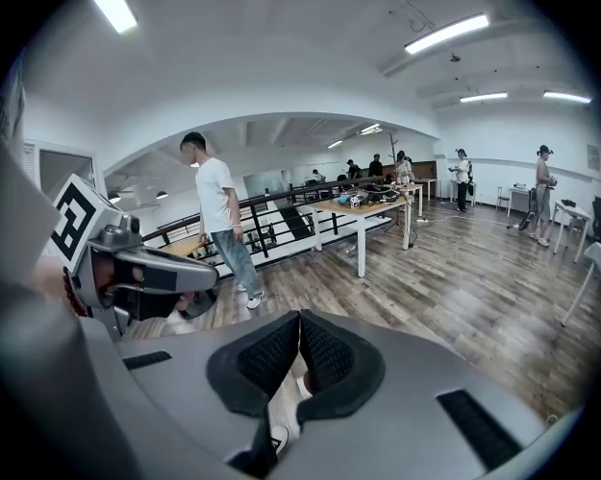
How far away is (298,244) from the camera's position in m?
2.472

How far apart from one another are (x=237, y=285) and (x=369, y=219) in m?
2.836

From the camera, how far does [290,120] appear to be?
4.021m

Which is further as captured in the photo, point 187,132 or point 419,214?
point 419,214

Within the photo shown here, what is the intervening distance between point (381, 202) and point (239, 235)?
4.579 ft

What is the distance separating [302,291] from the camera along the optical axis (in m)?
1.505

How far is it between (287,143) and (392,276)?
6708mm

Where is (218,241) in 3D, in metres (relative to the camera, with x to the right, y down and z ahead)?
(-0.705, 0.013, 1.163)

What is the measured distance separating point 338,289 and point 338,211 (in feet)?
2.652

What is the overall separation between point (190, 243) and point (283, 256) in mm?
1262

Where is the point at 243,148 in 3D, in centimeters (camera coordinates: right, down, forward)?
(-246.7, -398.6, 547.7)

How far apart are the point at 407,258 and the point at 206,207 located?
2.264 metres

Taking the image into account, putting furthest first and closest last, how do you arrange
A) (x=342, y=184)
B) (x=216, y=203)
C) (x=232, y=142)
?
(x=232, y=142) → (x=342, y=184) → (x=216, y=203)

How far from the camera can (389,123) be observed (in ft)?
7.541

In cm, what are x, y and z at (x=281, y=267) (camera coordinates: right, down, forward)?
(-27.3, 38.9, 203.7)

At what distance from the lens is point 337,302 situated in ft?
4.152

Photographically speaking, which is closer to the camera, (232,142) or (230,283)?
(230,283)

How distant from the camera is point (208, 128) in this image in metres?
1.442

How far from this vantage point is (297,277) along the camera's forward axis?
173.7 centimetres

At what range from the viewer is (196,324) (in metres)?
1.219

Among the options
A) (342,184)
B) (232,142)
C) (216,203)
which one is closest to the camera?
(216,203)

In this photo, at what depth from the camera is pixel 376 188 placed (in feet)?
5.639
